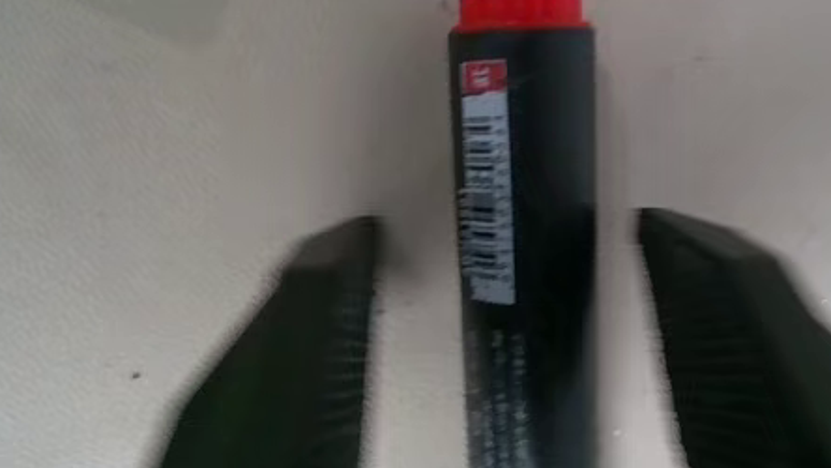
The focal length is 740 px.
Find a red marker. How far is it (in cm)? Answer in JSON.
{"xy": [523, 287], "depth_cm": 9.0}
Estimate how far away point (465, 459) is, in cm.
10.9
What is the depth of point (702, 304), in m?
0.082
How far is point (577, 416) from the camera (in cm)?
9.5
